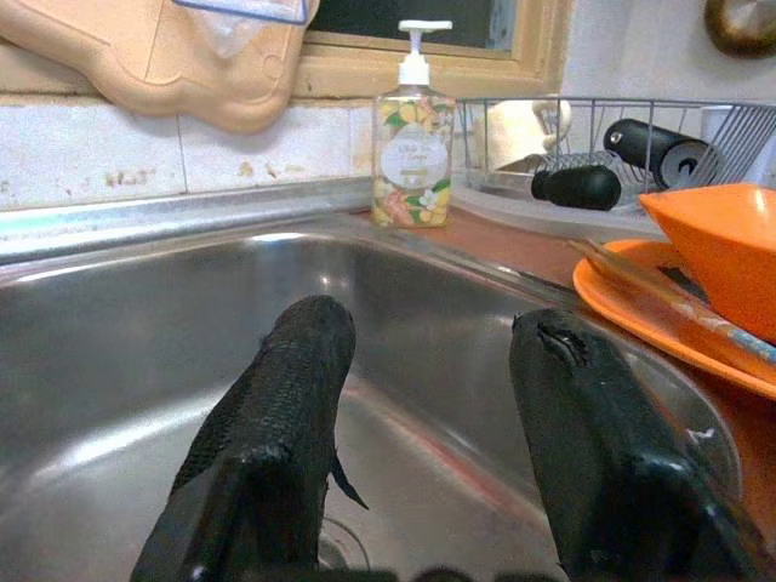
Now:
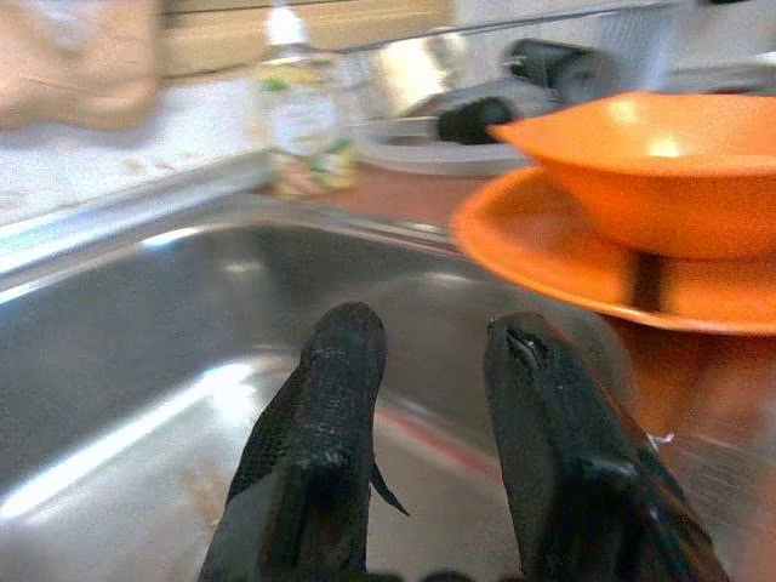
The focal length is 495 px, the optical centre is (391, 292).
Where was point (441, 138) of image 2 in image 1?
[533, 196]
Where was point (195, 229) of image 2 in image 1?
[293, 235]
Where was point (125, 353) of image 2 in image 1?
[203, 337]
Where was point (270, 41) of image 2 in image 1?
[400, 80]
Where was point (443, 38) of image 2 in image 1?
[555, 104]
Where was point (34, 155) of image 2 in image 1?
[168, 143]
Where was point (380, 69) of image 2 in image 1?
[483, 123]
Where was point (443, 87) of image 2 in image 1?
[544, 150]
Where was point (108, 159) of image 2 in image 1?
[227, 158]
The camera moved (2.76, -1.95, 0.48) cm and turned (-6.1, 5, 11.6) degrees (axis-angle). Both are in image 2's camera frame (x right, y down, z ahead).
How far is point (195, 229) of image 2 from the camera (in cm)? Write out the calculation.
Same point in image 1: (293, 235)
Lens distortion: small
With the camera's turn undone = (293, 235) rotated by (6.1, -5, -11.6) degrees = (230, 206)
Disparity in x = 230 - 195 = 35 px
Pixels from centre = 230 - 391 = -161 px
Depth = (focal length * move right - pixels from centre * move ahead) / disparity = (495 * 2.76 - (-161) * 0.48) / 35 = (1366.2 - (-77.28)) / 35 = 1443.48 / 35 = 41.2 cm
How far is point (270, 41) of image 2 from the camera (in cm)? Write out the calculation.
Same point in image 1: (400, 80)
Lens distortion: small
With the camera's turn undone = (400, 80) rotated by (6.1, -5, -11.6) degrees = (305, 20)
Disparity in x = 305 - 270 = 35 px
Pixels from centre = 305 - 391 = -86 px
Depth = (focal length * move right - pixels from centre * move ahead) / disparity = (495 * 2.76 - (-86) * 0.48) / 35 = (1366.2 - (-41.28)) / 35 = 1407.48 / 35 = 40.2 cm
